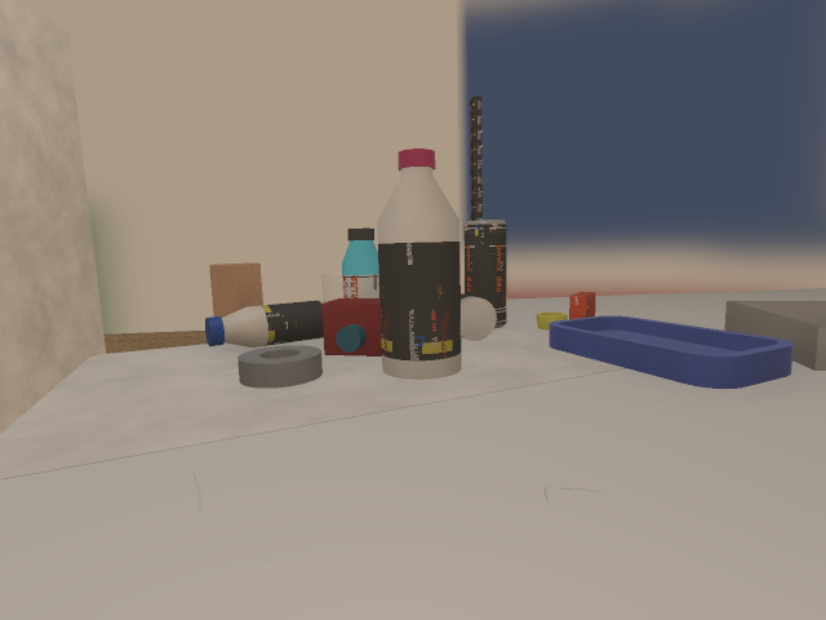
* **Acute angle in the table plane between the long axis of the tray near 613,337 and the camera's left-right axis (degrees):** 65
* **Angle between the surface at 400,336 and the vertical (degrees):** 0
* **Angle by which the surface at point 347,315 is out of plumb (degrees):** 0
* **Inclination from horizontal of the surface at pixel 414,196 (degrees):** 59
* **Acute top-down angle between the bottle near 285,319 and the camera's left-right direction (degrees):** 35
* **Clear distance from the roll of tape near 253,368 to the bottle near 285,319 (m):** 0.08
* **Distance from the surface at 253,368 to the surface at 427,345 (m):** 0.13
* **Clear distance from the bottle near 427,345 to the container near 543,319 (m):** 0.19
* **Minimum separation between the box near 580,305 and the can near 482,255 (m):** 0.08
